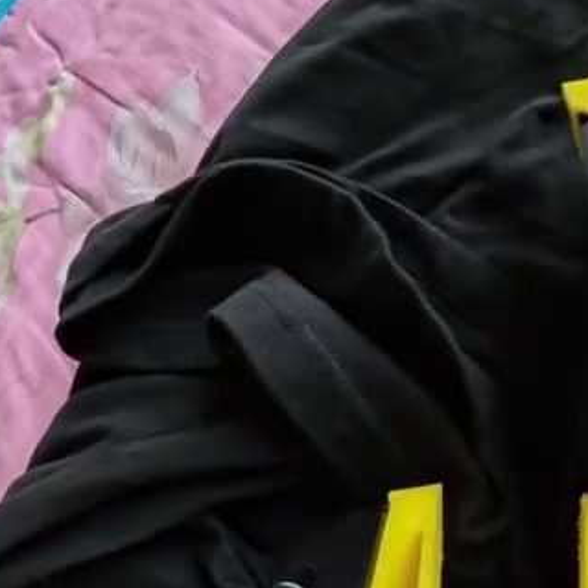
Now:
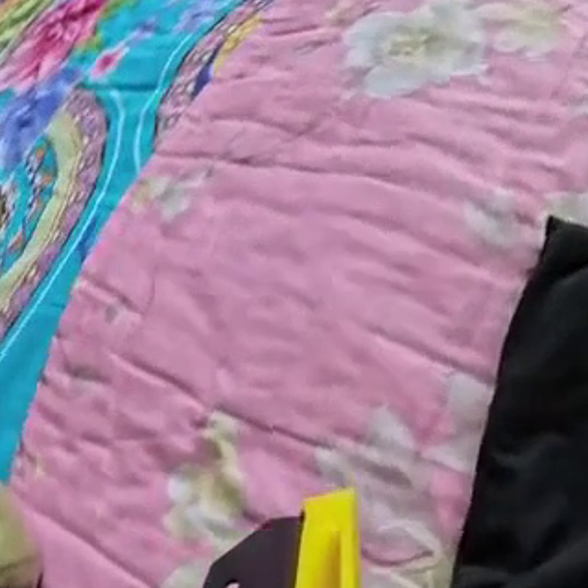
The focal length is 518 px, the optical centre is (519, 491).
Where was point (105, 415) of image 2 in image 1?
[2, 75]
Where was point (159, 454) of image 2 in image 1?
[16, 107]
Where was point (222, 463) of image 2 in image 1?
[48, 115]
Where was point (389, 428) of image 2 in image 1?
[185, 97]
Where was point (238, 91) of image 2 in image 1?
out of view
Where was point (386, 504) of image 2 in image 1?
[142, 166]
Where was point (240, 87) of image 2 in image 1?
out of view
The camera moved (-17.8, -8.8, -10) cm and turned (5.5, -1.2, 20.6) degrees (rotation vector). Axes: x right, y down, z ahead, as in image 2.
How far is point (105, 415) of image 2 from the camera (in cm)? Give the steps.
In image 1: (2, 75)
Lens distortion: too large to triangulate
Depth ≈ 32.7 cm
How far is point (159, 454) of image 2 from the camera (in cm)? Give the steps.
In image 1: (16, 107)
Lens distortion: too large to triangulate
Depth ≈ 33.0 cm
